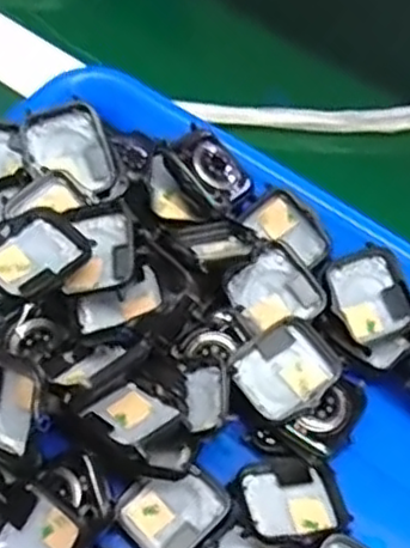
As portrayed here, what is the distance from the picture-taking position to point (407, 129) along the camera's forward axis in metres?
0.450

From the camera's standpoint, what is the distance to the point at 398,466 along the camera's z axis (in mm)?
339

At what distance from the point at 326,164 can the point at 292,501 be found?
210 mm

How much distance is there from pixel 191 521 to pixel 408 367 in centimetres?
11.6

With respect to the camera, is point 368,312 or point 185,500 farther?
point 368,312

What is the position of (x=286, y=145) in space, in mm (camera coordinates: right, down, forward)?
(47, -73, 451)

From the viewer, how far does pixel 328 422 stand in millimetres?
327

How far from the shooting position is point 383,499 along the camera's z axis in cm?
33.1

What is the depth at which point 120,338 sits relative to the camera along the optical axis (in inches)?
12.35

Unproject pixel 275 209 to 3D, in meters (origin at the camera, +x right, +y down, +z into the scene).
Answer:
(0.034, -0.030, 0.380)

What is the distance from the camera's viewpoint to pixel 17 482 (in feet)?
0.966

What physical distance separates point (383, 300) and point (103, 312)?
5.12 inches

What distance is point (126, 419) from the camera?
0.312 meters

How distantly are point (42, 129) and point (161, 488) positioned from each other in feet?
0.567

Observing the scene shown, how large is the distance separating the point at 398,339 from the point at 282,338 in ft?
0.185

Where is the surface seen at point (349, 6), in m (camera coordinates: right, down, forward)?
(0.305, -0.558, 1.688)

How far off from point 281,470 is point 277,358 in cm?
4.9

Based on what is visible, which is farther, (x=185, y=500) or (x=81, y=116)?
(x=81, y=116)

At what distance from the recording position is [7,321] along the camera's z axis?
1.018 ft

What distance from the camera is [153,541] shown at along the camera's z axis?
0.311m
